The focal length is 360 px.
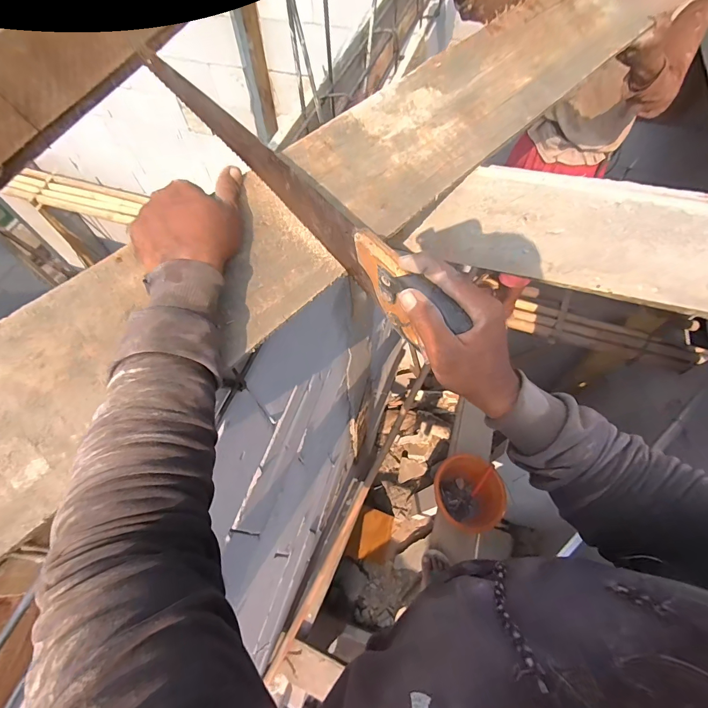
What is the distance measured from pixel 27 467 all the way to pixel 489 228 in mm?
655

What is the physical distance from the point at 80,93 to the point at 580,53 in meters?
1.23

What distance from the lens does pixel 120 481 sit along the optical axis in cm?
25.2

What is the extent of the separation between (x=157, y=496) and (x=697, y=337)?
256.9 cm

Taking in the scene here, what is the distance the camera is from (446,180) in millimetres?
500

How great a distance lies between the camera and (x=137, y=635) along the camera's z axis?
189mm

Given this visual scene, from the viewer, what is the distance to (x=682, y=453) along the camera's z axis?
1524 millimetres

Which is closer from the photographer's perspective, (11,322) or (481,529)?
(11,322)

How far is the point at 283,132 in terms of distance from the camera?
1.988 ft

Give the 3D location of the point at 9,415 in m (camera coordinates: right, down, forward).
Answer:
(-0.306, 0.055, 0.323)

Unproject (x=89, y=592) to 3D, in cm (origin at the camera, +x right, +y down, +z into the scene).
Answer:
(-15.1, 13.7, 20.8)

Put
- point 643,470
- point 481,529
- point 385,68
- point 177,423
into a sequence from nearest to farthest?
point 177,423 < point 643,470 < point 385,68 < point 481,529

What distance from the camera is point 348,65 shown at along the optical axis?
729mm

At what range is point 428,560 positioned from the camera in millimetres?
1318

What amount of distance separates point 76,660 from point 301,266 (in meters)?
0.36

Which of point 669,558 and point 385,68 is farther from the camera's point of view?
point 385,68

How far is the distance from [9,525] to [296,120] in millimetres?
651

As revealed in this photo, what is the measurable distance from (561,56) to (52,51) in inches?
47.36

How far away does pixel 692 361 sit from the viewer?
185.2 cm

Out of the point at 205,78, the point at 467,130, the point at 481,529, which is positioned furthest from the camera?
the point at 205,78

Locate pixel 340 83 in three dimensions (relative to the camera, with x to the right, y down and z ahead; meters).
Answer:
(-0.026, -0.528, 0.710)

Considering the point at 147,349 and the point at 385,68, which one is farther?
the point at 385,68

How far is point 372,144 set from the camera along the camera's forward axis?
493 millimetres
